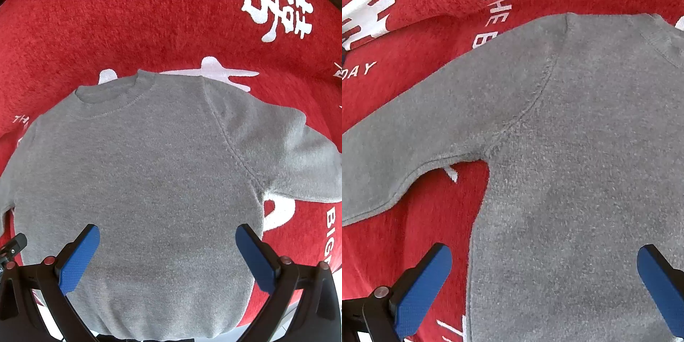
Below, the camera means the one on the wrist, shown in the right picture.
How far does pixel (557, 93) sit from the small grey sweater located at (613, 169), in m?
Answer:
~0.069 meters
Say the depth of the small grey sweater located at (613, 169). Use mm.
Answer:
It's 136 millimeters away.
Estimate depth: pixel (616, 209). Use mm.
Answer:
That's 131 millimeters.
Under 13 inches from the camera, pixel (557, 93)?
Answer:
Yes
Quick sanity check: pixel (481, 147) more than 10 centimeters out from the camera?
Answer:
Yes
